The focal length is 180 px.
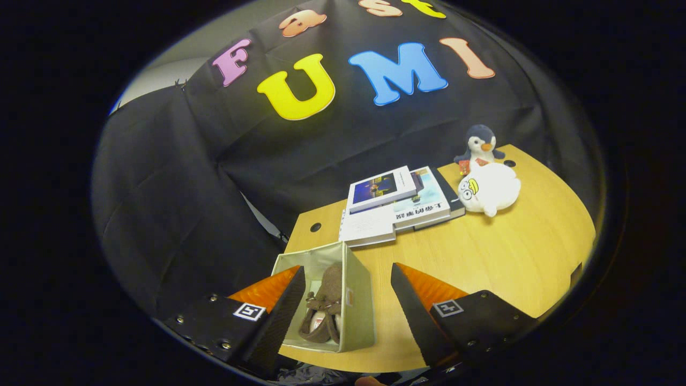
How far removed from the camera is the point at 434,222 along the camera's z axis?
462mm

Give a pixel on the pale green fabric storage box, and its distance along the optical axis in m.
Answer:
(358,301), 0.292 m

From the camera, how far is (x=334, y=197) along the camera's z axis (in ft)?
3.06

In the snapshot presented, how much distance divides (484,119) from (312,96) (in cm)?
80.6

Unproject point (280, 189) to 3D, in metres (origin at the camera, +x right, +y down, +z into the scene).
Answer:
(-0.377, -0.066, 0.933)

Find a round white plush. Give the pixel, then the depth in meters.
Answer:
[490,188], 0.357 meters

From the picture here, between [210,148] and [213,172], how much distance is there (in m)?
0.18

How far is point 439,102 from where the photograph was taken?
56.8 centimetres

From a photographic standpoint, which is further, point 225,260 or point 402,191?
point 225,260

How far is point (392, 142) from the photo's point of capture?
0.73 m

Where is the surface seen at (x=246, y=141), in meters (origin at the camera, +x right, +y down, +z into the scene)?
(-0.527, -0.350, 0.761)

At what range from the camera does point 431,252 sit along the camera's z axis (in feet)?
1.34

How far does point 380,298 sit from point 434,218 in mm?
283

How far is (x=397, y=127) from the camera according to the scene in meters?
0.68

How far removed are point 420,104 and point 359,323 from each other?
0.85 m

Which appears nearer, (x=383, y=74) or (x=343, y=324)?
(x=343, y=324)

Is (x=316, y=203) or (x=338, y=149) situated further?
(x=316, y=203)

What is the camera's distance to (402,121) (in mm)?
663

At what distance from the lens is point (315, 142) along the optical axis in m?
0.76
